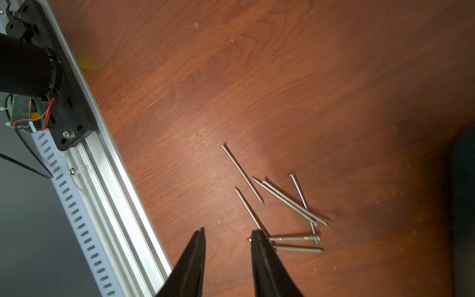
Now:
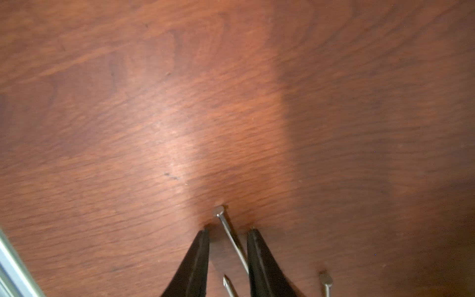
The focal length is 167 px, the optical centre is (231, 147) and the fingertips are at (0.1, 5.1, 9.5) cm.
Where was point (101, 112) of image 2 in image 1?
[169, 114]
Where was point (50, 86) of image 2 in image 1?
[151, 110]
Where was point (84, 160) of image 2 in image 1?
[164, 138]
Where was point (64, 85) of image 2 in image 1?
[156, 108]
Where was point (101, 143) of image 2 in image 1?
[169, 128]
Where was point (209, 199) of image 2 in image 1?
[218, 141]
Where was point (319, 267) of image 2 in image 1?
[287, 170]
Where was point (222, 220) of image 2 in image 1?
[225, 151]
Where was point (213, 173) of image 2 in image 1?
[217, 128]
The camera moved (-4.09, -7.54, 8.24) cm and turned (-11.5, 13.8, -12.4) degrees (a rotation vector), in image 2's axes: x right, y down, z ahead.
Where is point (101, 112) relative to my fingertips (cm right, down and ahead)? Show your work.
Match in image 1: (169, 114)
Lens distortion: small, but non-square pixels can throw off triangulation
Depth: about 7.9 cm
Right of the camera: about -6.1 cm
Down from the camera: about -1.5 cm
From the fingertips = (right, down, depth) - fingertips = (-6.1, -1.5, 7.9) - (0.1, 5.1, 9.5) = (-6.2, -6.6, -1.6) cm
Would the fingertips close on that exact spot? no
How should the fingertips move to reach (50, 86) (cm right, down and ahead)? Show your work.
Match in image 1: (151, 110)
Lens distortion: small
With the camera's turn undone = (151, 110) rotated by (11.5, -13.8, 12.4) degrees = (101, 36)
Disparity in x = 101 - 50 = 51 px
Pixels from centre = 101 - 231 = -130 px
Depth = (focal length * move right - pixels from centre * move ahead) / disparity = (167 * (-4.09) - (-130) * 8.24) / 51 = (-683.03 - (-1071.2)) / 51 = 388.17 / 51 = 7.6 cm
Right of the camera: about -8.3 cm
Down from the camera: about -2.6 cm
From the fingertips = (right, down, depth) - fingertips = (-8.3, -2.6, 7.6) - (0.1, 5.1, 9.5) = (-8.4, -7.7, -1.9) cm
Would the fingertips close on that exact spot? no
